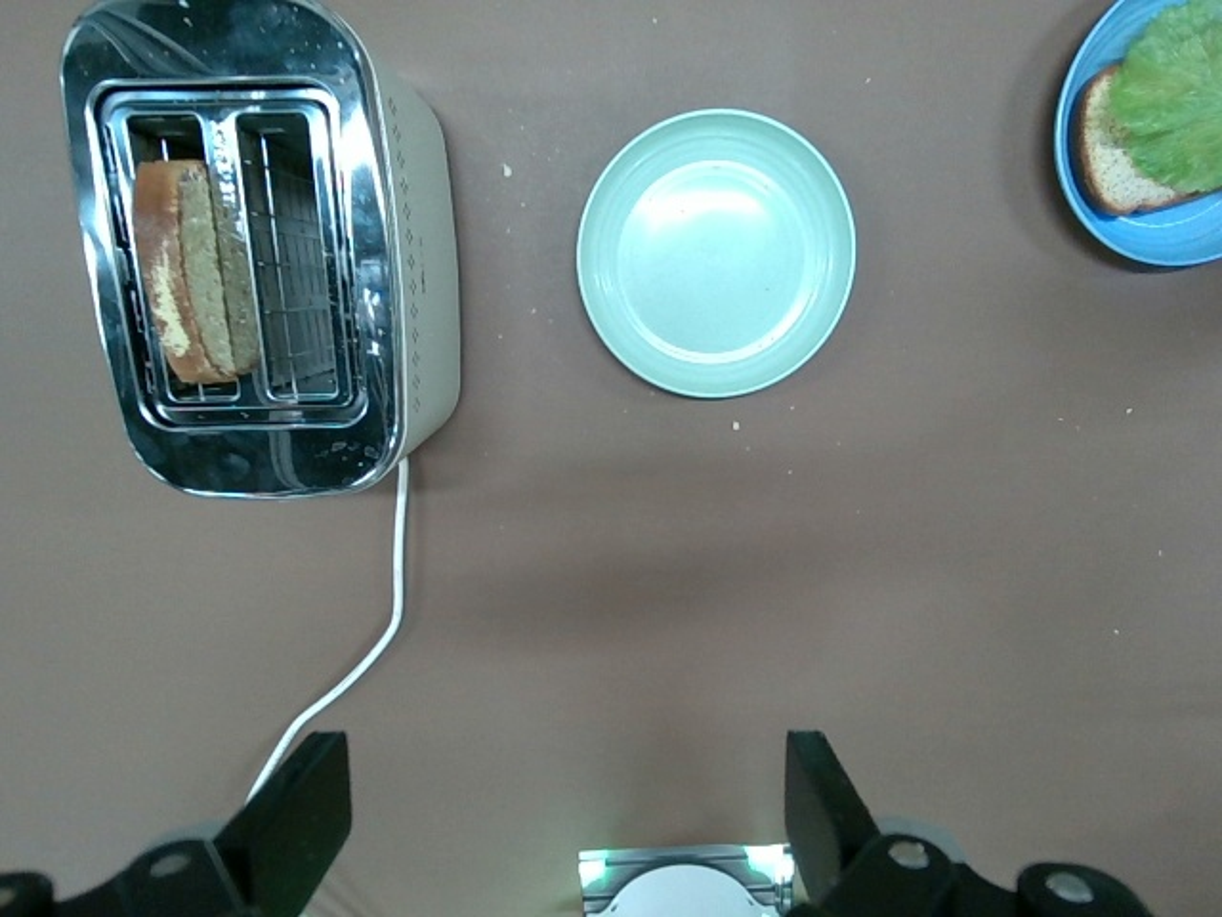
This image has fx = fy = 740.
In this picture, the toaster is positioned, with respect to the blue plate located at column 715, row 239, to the left.
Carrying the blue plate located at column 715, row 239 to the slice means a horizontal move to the right in the frame.
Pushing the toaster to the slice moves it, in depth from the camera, farther
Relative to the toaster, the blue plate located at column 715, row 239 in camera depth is farther.
